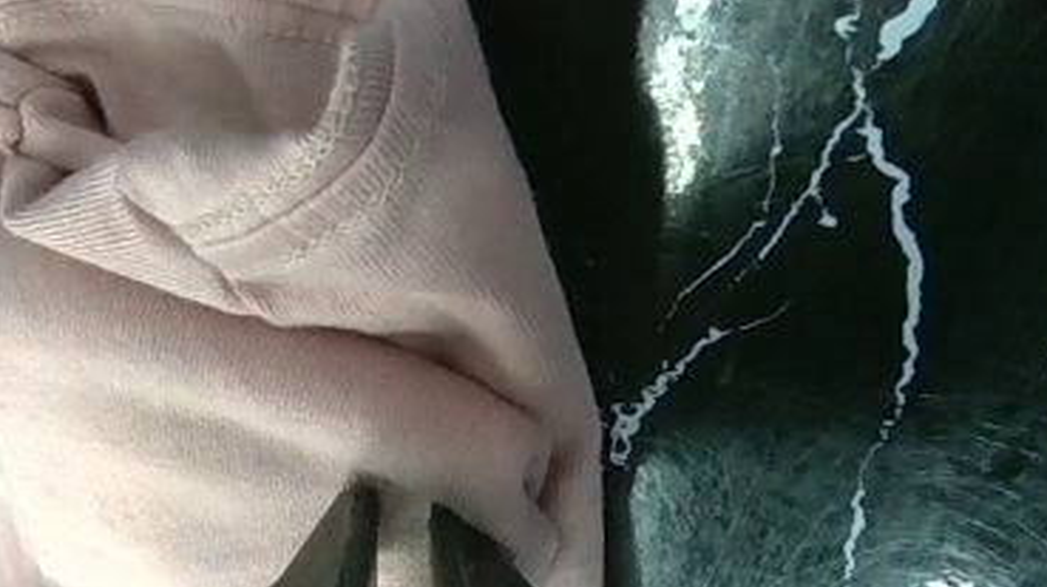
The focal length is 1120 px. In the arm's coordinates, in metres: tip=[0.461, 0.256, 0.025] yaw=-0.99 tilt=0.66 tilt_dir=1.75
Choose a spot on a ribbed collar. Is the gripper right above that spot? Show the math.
Ribbed collar: pixel (322, 163)
Spot straight below the gripper: (461, 458)
Gap right in the image ≈ -0.003 m
Gap up in the image ≈ 0.054 m
Image right, in the arm's axes = (cos(yaw), sin(yaw)) = (cos(-0.99), sin(-0.99)) = (0.549, -0.836)
Image up, in the arm's axes = (-sin(yaw), cos(yaw)) = (0.836, 0.549)
Move = gap right · image right + gap up · image up = -0.003 · (0.549, -0.836) + 0.054 · (0.836, 0.549) = (0.043, 0.032) m
Target = tip + move = (0.461, 0.256) + (0.043, 0.032) = (0.504, 0.288) m
Distance to move = √(0.043² + 0.032²) = 0.054 m
Lined up (within 0.02 m)? 0.054 ≥ 0.02, so no
